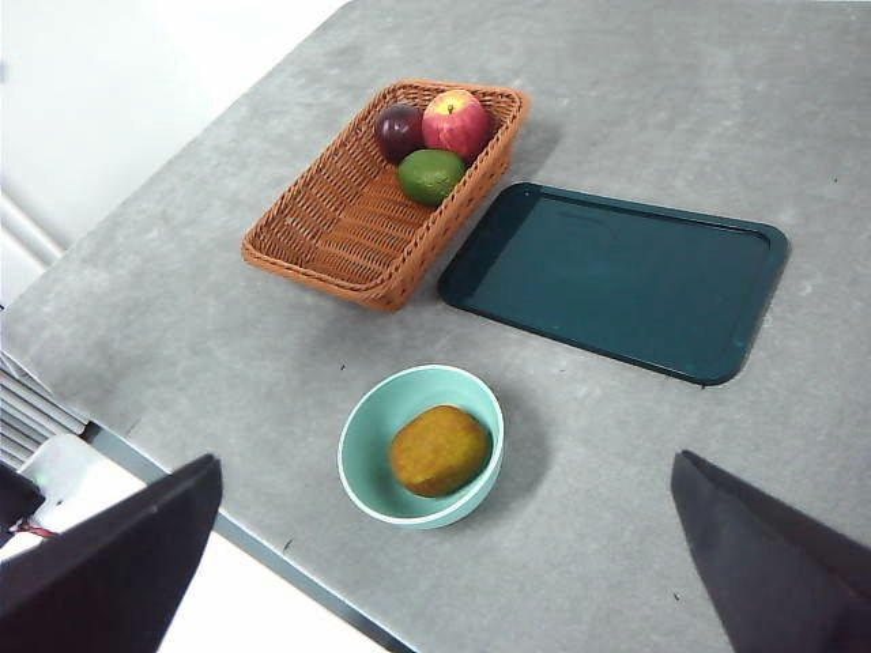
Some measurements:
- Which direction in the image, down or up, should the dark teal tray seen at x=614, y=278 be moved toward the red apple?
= up
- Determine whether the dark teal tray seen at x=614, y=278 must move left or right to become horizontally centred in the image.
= left
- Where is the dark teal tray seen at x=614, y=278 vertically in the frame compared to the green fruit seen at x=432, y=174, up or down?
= down
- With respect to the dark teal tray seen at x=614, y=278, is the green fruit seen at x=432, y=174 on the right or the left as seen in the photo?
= left
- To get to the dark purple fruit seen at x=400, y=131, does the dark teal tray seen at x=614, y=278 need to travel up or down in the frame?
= up
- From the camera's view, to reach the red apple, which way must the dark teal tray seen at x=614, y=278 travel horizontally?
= left
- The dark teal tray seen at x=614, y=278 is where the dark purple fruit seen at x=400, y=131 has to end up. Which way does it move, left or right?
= right
